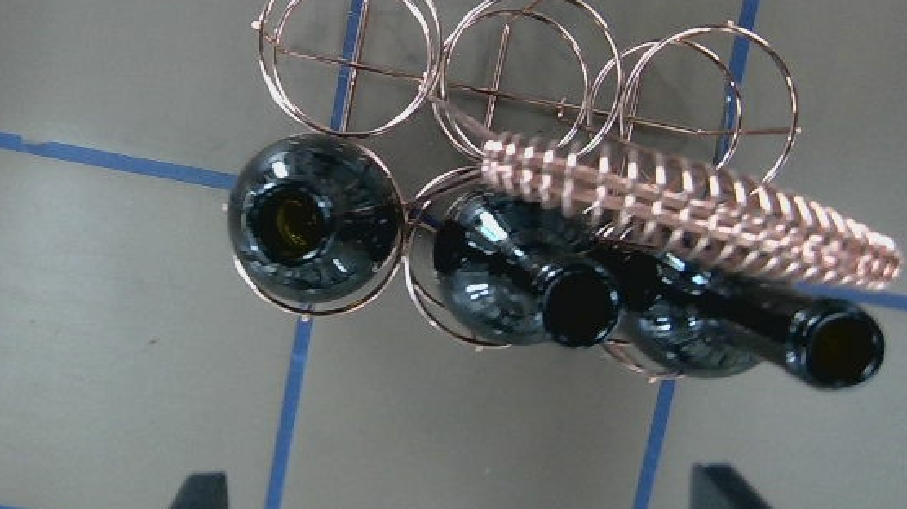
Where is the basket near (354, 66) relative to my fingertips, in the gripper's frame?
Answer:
left 4.0 cm; up 11.6 cm; forward 31.7 cm
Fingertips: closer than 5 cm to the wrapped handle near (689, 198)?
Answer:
no
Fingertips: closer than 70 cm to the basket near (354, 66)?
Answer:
yes
